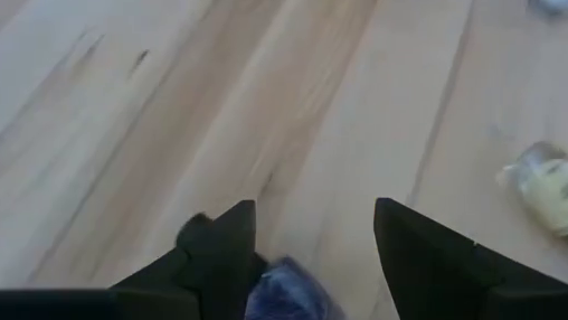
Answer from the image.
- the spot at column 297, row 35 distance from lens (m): 0.184
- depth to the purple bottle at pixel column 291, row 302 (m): 0.122
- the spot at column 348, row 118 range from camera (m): 0.164
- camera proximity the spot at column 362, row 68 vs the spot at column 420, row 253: spot at column 420, row 253
